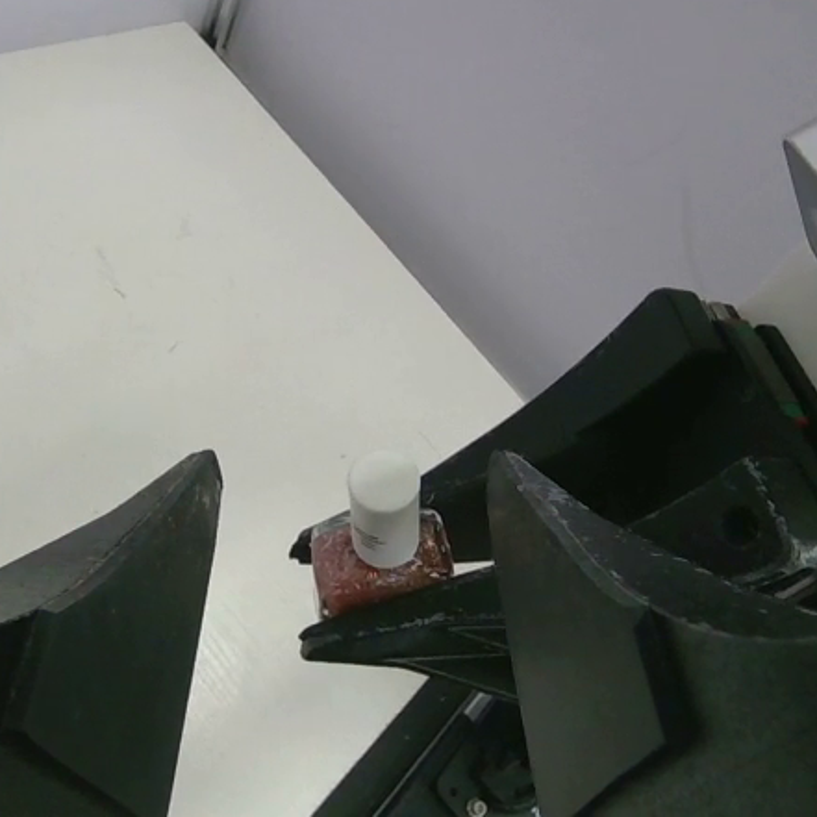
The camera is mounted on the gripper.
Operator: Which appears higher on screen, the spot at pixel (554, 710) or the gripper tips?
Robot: The gripper tips.
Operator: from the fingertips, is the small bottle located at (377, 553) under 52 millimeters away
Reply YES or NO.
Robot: YES.
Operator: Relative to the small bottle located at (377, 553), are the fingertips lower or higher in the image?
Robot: Higher.
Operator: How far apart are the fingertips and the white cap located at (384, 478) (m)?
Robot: 0.013 meters.
